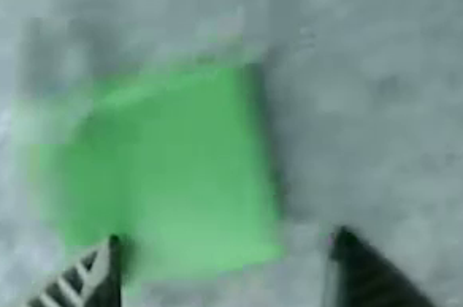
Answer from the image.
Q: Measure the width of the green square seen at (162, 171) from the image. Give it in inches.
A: 1.6
